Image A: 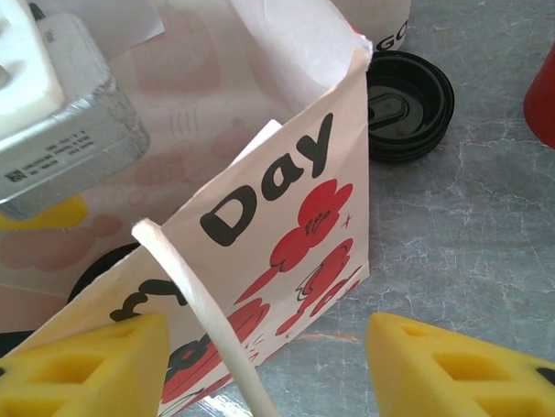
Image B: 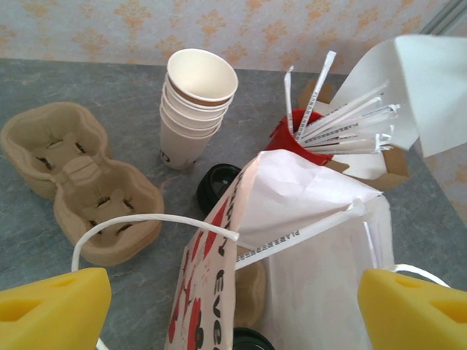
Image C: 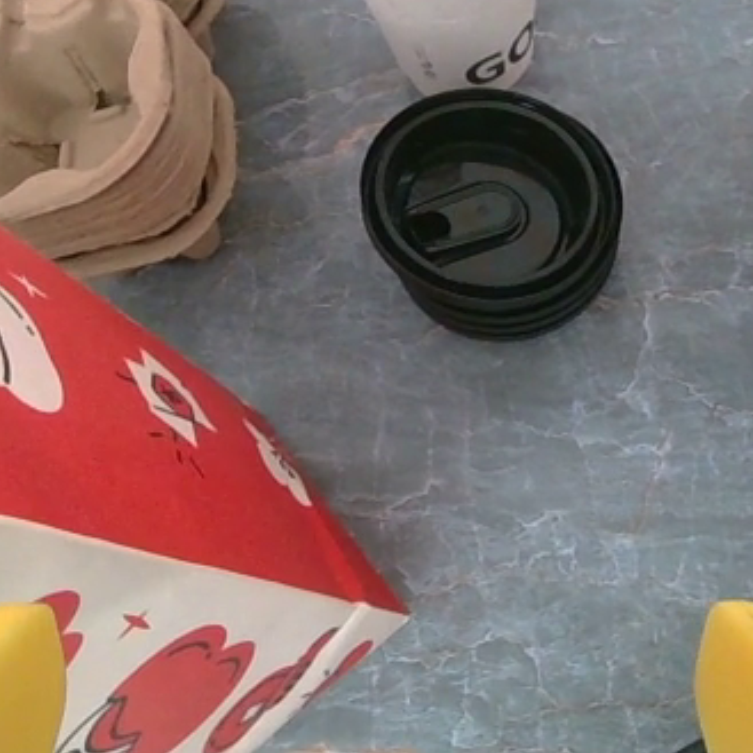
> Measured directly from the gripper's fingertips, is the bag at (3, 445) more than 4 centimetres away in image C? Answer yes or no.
Yes.
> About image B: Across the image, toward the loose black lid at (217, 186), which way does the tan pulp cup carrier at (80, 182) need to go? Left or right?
right
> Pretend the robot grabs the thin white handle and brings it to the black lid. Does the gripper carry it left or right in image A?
right
